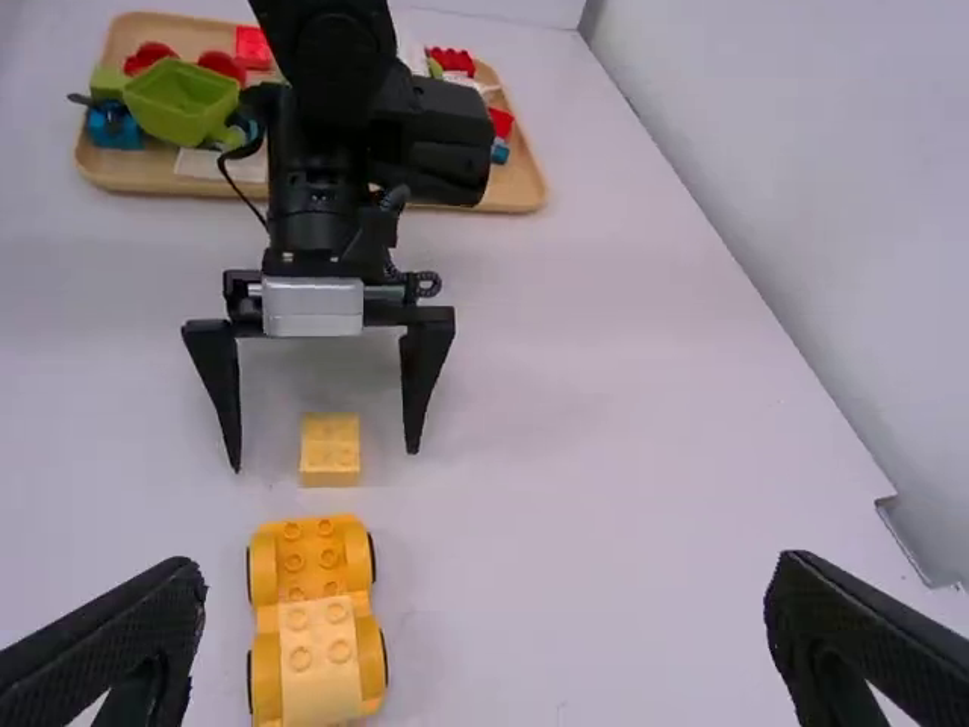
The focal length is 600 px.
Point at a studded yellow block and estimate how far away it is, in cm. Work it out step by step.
Position in the image: (330, 435)
Edges: (330, 414), (330, 485)
Span in the image = 485 - 414 = 71 px
True span ≈ 4.1 cm
Depth = focal length × true span / span in the image = 600 × 4.1 / 71 = 34.6 cm
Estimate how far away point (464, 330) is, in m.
0.435
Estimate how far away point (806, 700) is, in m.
0.085
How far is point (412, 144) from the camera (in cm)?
32.6
